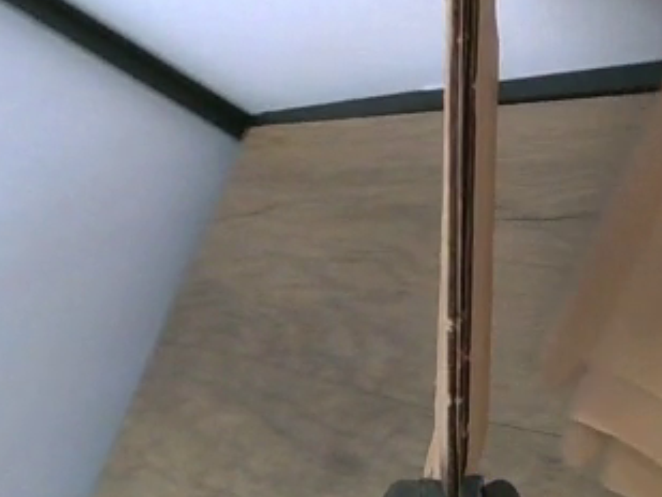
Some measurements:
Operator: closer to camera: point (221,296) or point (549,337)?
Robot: point (549,337)
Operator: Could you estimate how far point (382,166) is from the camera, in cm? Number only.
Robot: 69.6
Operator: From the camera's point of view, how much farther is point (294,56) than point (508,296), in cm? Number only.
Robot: 22.6
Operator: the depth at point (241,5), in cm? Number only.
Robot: 69.6
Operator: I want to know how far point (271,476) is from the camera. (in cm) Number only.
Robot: 64.0
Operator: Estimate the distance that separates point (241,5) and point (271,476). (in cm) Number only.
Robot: 37.6
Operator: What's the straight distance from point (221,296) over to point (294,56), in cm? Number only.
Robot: 23.3
